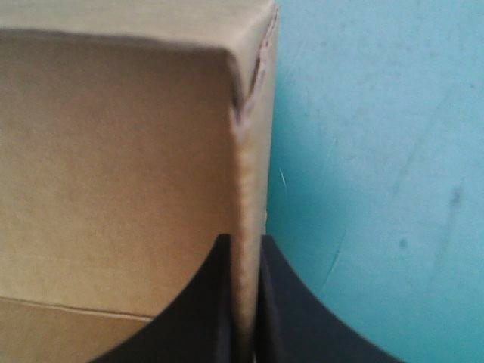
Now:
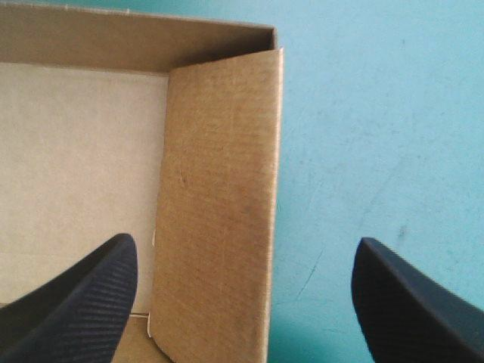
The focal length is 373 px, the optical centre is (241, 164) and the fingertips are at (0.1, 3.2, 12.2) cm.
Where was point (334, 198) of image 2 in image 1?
[356, 158]
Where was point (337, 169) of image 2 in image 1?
[356, 117]
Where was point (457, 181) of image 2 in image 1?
out of view
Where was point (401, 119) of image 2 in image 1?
[441, 35]
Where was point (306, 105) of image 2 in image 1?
[306, 36]
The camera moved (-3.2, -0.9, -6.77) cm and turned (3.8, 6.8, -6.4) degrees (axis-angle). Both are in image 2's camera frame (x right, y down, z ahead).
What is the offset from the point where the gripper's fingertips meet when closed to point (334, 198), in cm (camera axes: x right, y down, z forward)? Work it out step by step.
Same point in image 1: (356, 158)
Lens distortion: small
Corrected for the turn = (356, 158) rotated by (-3.8, -6.8, 6.4) degrees = (308, 193)
Disparity in x = 308 - 334 = -26 px
Pixels from centre = 308 - 241 = 67 px
Depth = (focal length × move right - pixels from centre × move ahead) / disparity = (373 × (-3.2) - 67 × (-6.77)) / (-26) = (-1193.6 - (-453.59)) / (-26) = -740.01 / (-26) = 28.5 cm
Right of the camera = (x - centre x) × depth / focal length = (334 - 241) × 28.5 / 373 = 7.1 cm
Down from the camera = (y - centre y) × depth / focal length = (198 - 164) × 28.5 / 373 = 2.6 cm
From the fingertips = (right, down, depth) - fingertips = (7.1, 2.6, 28.5) - (0.1, 3.2, 12.2) = (7.0, -0.6, 16.3) cm
Between the fingers? no
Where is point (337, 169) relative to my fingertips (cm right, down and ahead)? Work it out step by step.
Same point in image 1: (356, 117)
Lens distortion: small
Corrected for the turn = (356, 117) rotated by (-3.8, -6.8, 6.4) degrees = (312, 153)
Disparity in x = 312 - 337 = -25 px
Pixels from centre = 312 - 241 = 71 px
Depth = (focal length × move right - pixels from centre × move ahead) / disparity = (373 × (-3.2) - 71 × (-6.77)) / (-25) = (-1193.6 - (-480.67)) / (-25) = -712.93 / (-25) = 28.5 cm
Right of the camera = (x - centre x) × depth / focal length = (337 - 241) × 28.5 / 373 = 7.3 cm
Down from the camera = (y - centre y) × depth / focal length = (169 - 164) × 28.5 / 373 = 0.4 cm
From the fingertips = (right, down, depth) - fingertips = (7.3, 0.4, 28.5) - (0.1, 3.2, 12.2) = (7.2, -2.8, 16.3) cm
Between the fingers? no
